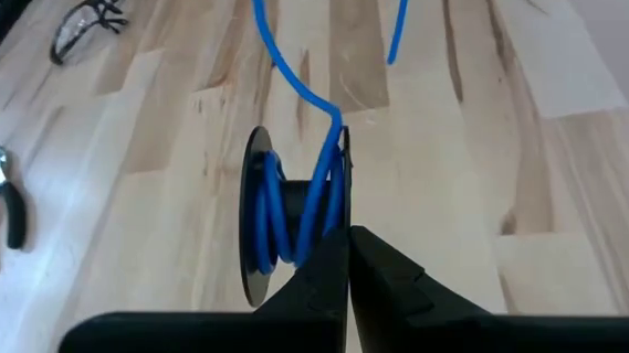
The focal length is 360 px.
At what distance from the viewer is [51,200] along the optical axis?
0.997ft

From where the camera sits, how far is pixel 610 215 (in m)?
0.18

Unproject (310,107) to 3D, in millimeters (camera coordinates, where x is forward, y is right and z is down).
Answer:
(277, -4, -53)

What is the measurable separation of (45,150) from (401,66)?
34.4 cm

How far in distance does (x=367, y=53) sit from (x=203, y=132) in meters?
0.15

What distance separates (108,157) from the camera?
1.029 ft

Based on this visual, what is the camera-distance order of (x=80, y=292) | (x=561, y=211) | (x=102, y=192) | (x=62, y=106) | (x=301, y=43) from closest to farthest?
(x=561, y=211) → (x=80, y=292) → (x=102, y=192) → (x=301, y=43) → (x=62, y=106)

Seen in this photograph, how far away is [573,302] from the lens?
0.16 meters

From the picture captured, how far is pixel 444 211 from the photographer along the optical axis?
0.670ft

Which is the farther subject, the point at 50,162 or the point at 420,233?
the point at 50,162

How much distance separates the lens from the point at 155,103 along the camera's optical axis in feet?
1.10

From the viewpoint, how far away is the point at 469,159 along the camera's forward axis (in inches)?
8.58

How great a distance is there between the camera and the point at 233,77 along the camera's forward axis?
0.32 metres

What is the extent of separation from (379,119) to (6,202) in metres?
0.33

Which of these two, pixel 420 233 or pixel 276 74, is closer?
pixel 420 233

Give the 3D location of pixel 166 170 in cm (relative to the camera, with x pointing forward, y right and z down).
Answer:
(28.4, -11.9, -0.5)

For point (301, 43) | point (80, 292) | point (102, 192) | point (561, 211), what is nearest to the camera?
point (561, 211)

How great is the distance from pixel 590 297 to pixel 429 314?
6.14 inches

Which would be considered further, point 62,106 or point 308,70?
point 62,106

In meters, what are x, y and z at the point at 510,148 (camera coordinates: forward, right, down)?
(0.214, 0.116, -0.017)

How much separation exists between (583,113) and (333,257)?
212 millimetres

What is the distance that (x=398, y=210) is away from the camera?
0.21m
